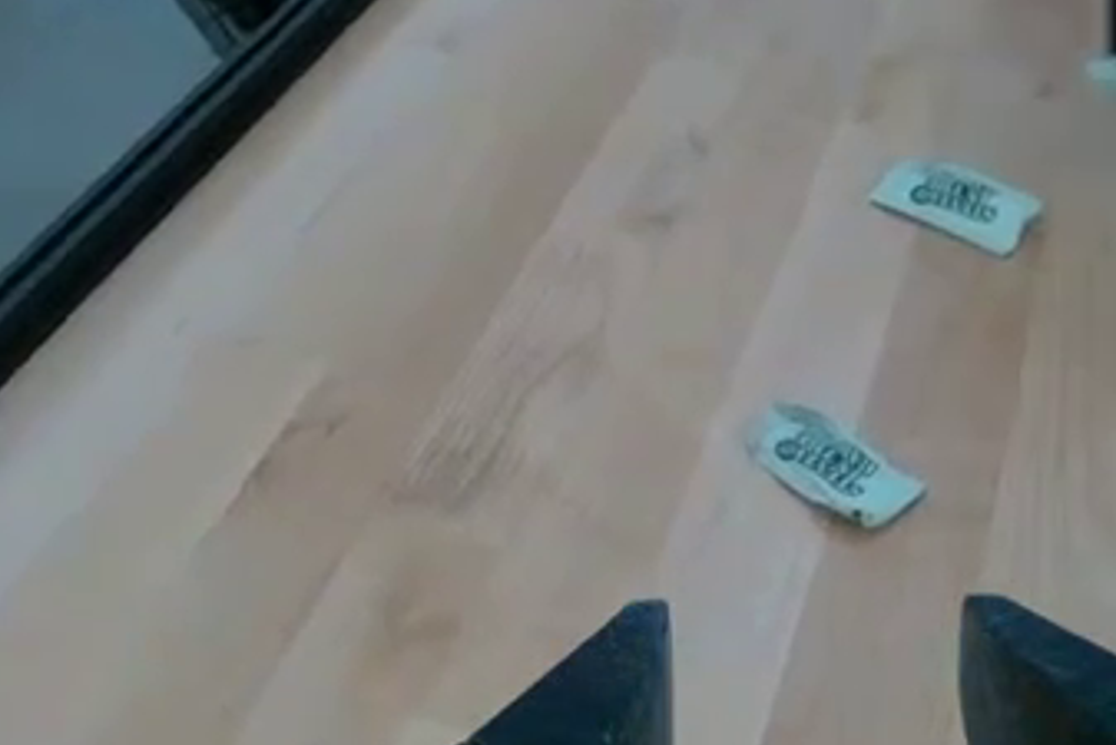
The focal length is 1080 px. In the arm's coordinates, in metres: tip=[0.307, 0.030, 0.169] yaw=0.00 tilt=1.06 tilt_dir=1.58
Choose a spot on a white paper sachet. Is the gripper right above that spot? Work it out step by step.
White paper sachet: pixel (955, 200)
Going straight down, the gripper lands: below the image
Gap right in the image: about 0.082 m
Gap up in the image: about 0.288 m
Image right, in the arm's axes = (cos(yaw), sin(yaw)) = (cos(0.00), sin(0.00)) = (1.000, 0.000)
Image up, in the arm's axes = (-sin(yaw), cos(yaw)) = (0.000, 1.000)
Move = gap right * image right + gap up * image up = 0.082 * (1.000, 0.000) + 0.288 * (0.000, 1.000) = (0.082, 0.288) m
Goal = tip + move = (0.307, 0.030) + (0.082, 0.288) = (0.389, 0.318) m
Length of the move = sqrt(0.082^2 + 0.288^2) = 0.299 m
Lined up (within 0.02 m)? 0.299 >= 0.02, so no
